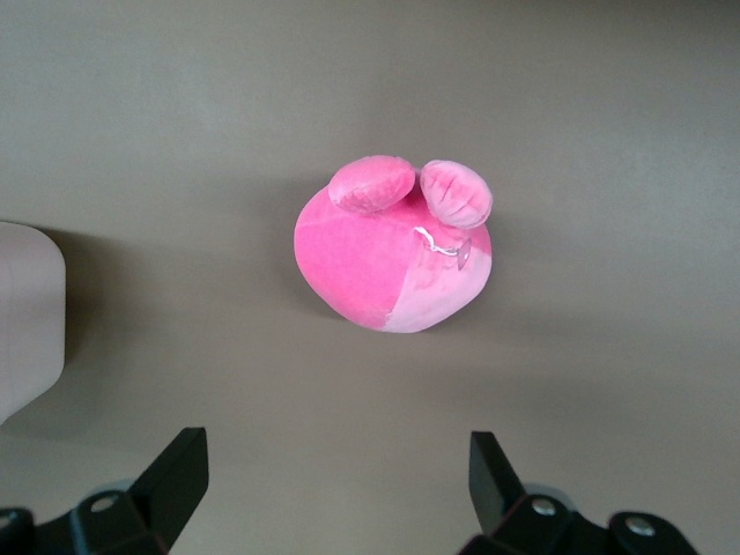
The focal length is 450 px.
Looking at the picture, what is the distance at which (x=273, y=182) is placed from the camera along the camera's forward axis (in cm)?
48.1

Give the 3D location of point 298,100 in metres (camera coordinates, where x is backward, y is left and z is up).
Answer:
(-0.465, 0.077, 0.187)

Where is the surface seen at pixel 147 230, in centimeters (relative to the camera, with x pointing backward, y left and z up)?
(-49.3, 25.0, 5.4)

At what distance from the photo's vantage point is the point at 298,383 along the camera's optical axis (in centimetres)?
52.3

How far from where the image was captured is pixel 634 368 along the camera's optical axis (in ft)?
1.68

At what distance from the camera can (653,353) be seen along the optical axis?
50.9 centimetres

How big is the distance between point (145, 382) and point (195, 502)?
1.440 feet

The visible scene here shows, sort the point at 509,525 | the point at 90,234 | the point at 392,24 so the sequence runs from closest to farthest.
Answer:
the point at 509,525 < the point at 392,24 < the point at 90,234

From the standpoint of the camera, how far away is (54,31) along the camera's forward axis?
456mm

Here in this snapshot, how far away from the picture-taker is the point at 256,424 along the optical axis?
53.4 cm

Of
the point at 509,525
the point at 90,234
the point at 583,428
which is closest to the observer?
the point at 509,525

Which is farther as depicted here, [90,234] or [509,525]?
[90,234]

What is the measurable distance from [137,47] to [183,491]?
48.2 cm

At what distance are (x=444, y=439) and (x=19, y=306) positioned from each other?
462mm

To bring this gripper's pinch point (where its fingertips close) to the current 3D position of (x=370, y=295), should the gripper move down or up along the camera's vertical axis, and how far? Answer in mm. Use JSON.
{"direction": "up", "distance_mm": 46}

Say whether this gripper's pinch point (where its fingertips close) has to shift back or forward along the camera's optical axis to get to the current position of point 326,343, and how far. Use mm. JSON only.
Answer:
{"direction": "forward", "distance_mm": 350}

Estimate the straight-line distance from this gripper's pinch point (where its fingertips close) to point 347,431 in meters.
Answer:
0.39

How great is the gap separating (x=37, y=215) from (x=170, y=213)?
15.0 centimetres

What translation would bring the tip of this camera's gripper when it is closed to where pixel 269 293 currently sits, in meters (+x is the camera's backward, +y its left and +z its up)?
(-0.340, 0.105, 0.044)

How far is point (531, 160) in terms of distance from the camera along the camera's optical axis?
472 millimetres

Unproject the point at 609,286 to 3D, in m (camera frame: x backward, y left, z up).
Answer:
(-0.495, -0.264, -0.008)

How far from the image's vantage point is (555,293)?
49.8 centimetres

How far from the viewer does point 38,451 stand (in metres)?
0.55

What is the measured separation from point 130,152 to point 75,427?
338 millimetres

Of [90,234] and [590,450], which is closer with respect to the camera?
[90,234]

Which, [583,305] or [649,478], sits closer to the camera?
[583,305]

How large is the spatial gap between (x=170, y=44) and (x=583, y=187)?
45.7cm
